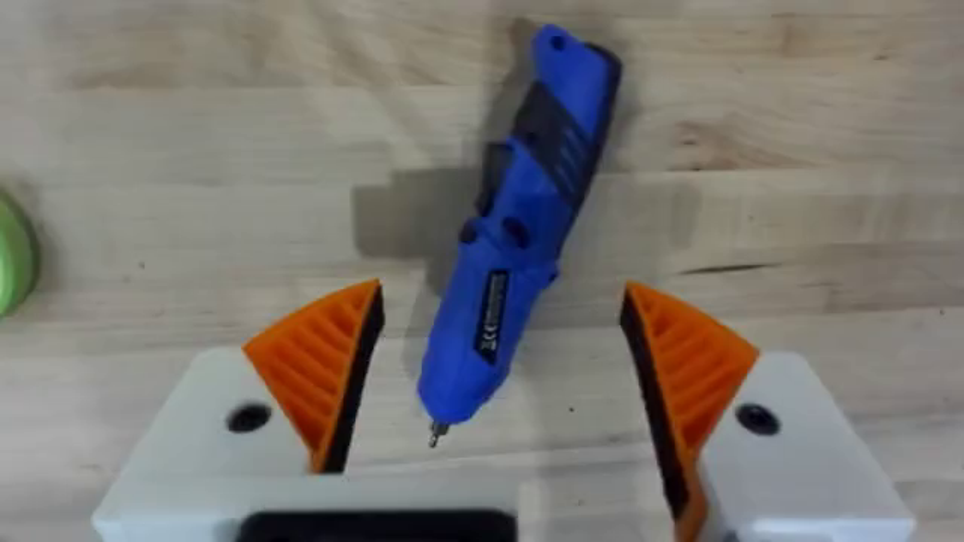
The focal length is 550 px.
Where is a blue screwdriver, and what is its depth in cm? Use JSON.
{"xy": [539, 164], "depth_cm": 25.4}
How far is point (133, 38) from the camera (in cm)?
25.3
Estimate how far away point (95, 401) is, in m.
0.32
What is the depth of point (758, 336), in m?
0.35
